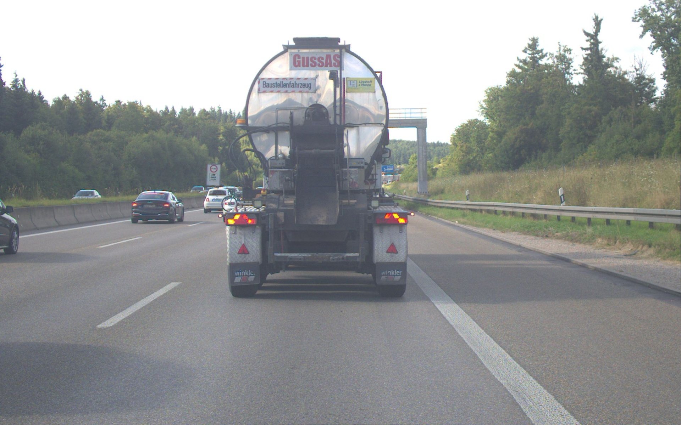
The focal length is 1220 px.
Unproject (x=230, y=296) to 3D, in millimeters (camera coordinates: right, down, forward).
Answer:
(-1501, 1222, 16911)

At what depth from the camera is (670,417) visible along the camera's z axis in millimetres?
8111

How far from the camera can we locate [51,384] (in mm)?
9368

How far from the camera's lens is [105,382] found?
9.49 meters

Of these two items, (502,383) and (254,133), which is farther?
(254,133)

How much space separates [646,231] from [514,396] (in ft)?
69.4

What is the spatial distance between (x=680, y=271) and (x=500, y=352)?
429 inches

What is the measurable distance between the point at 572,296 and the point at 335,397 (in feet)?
28.9

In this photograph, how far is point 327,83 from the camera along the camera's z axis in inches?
655

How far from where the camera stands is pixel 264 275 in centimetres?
1597

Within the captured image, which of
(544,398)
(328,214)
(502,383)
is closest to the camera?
(544,398)

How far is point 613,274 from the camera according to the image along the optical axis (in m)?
21.8

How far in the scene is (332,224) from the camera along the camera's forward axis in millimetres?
15968

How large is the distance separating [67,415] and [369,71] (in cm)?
931

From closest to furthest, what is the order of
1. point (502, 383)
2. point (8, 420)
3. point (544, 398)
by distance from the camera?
point (8, 420)
point (544, 398)
point (502, 383)

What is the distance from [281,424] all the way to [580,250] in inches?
828

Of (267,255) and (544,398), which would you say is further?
(267,255)

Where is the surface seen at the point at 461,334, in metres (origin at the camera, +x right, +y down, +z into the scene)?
(1.26, 1.29, 12.40)

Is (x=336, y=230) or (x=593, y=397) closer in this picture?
(x=593, y=397)

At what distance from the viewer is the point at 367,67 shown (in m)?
16.6

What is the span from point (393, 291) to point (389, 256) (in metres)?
0.56

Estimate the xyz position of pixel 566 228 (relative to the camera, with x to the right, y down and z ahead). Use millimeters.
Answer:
(7002, 608, 37346)

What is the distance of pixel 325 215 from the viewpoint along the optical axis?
16.0 m
